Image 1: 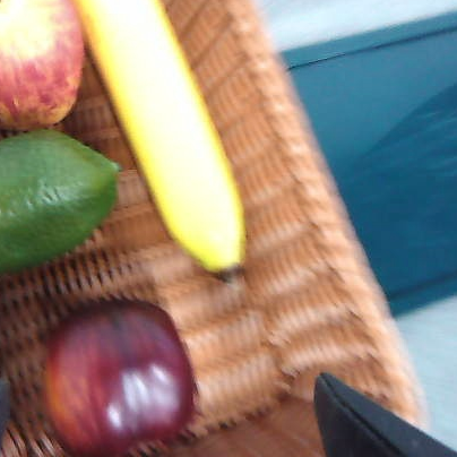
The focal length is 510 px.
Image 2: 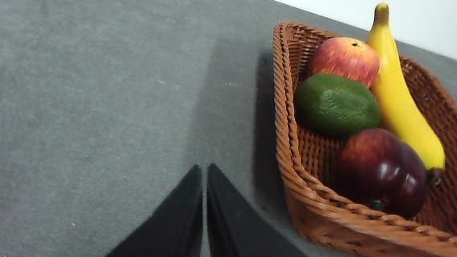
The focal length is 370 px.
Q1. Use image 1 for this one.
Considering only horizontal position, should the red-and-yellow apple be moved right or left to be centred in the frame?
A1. right

